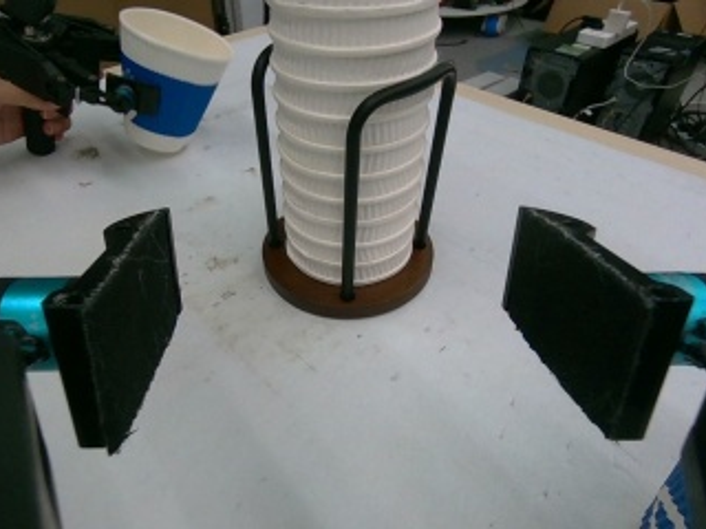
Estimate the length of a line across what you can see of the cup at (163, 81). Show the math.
Real size ≈ 6.9 cm
Edges: (123, 62), (208, 103)
Apparent size = √((208 - 123)² + (103 - 62)²) = 94 px
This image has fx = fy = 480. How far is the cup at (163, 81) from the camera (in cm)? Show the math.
Depth = focal length × real size / apparent size = 480 × 6.9 / 94 = 35.2 cm
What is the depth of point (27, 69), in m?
0.339
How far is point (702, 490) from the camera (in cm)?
6.5
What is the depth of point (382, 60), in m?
0.193
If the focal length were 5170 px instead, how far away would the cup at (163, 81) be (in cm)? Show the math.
Depth = focal length × real size / apparent size = 5170 × 6.9 / 94 = 379.5 cm
